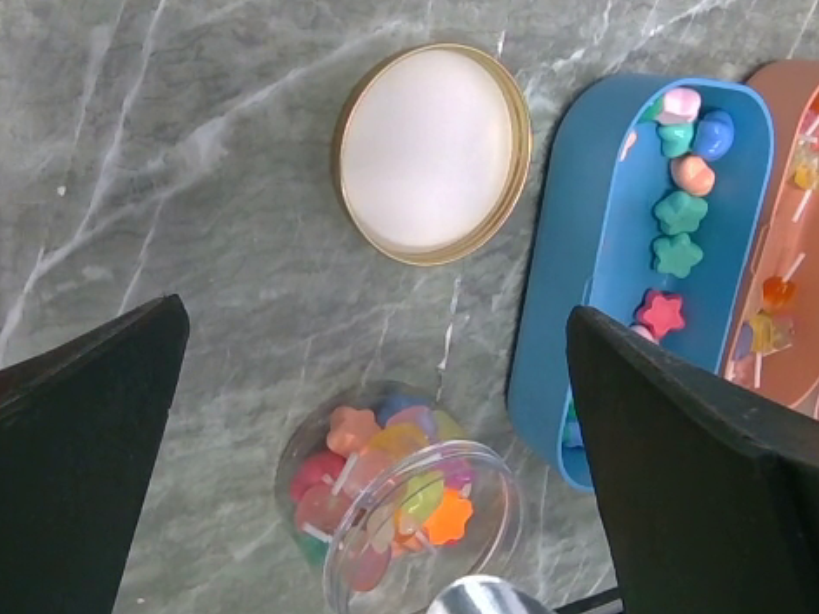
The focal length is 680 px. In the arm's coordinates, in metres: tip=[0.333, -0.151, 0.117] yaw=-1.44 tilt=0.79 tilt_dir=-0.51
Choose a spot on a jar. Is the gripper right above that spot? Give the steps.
Jar: at (395, 508)
Spot straight below the gripper: (228, 214)
Gap right in the image ~ 0.044 m
Gap up in the image ~ -0.109 m
Image right, in the arm's axes = (cos(yaw), sin(yaw)) = (cos(-1.44), sin(-1.44)) = (0.130, -0.991)
Image up, in the arm's axes = (-sin(yaw), cos(yaw)) = (0.991, 0.130)
Move = gap right * image right + gap up * image up = 0.044 * (0.130, -0.991) + (-0.109) * (0.991, 0.130) = (-0.102, -0.058) m
Target = tip + move = (0.333, -0.151) + (-0.102, -0.058) = (0.231, -0.209) m
Length of the move = sqrt((-0.102)**2 + (-0.058)**2) = 0.117 m
Lined up (within 0.02 m)? 0.117 >= 0.02, so no
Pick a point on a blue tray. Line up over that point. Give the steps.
Blue tray: at (597, 226)
Spot straight below the gripper: (228, 214)
Gap right in the image ~ 0.133 m
Gap up in the image ~ -0.010 m
Image right, in the arm's axes = (cos(yaw), sin(yaw)) = (cos(-1.44), sin(-1.44)) = (0.130, -0.991)
Image up, in the arm's axes = (-sin(yaw), cos(yaw)) = (0.991, 0.130)
Move = gap right * image right + gap up * image up = 0.133 * (0.130, -0.991) + (-0.010) * (0.991, 0.130) = (0.007, -0.133) m
Target = tip + move = (0.333, -0.151) + (0.007, -0.133) = (0.340, -0.284) m
Length of the move = sqrt(0.007**2 + (-0.133)**2) = 0.133 m
Lined up already (within 0.02 m)? 0.133 >= 0.02, so no
